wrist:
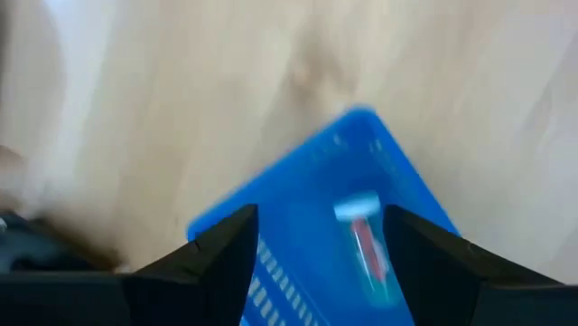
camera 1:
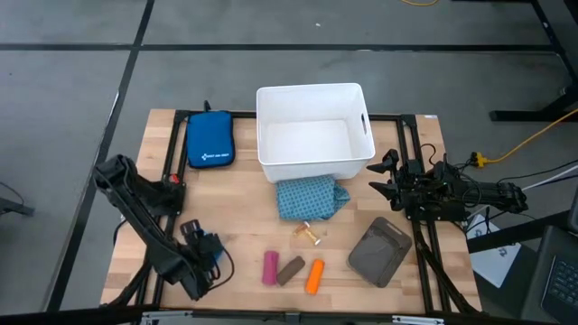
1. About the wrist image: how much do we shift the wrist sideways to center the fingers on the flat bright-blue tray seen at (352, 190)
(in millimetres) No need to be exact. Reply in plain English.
Centering the tool tip on the flat bright-blue tray seen at (352, 190) calls for a sideways translation of 32 mm to the right.
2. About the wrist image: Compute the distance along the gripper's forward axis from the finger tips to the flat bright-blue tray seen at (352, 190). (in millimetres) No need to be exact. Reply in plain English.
Counting only the direction the gripper points, the flat bright-blue tray seen at (352, 190) is ahead of the jaw tips by 90 mm.
